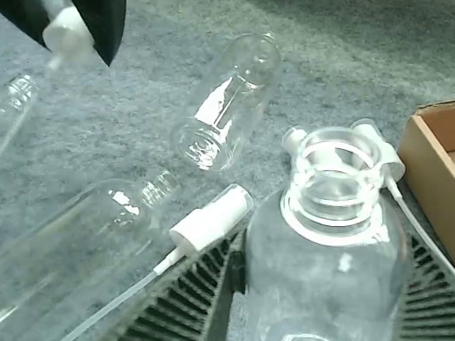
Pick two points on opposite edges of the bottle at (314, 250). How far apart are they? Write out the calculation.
True size ≈ 4.6 cm
Edges: (245, 250), (408, 250)
Size in the image = 408 - 245 = 163 px
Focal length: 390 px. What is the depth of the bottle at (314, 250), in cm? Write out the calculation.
Distance from the camera = focal length × true size / size in the image = 390 × 4.6 / 163 = 11.0 cm
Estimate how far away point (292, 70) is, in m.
0.293
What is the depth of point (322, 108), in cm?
26.9
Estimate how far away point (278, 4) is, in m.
0.348
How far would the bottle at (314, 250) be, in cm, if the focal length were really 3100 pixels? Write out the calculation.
Distance from the camera = focal length × true size / size in the image = 3100 × 4.6 / 163 = 87.5 cm
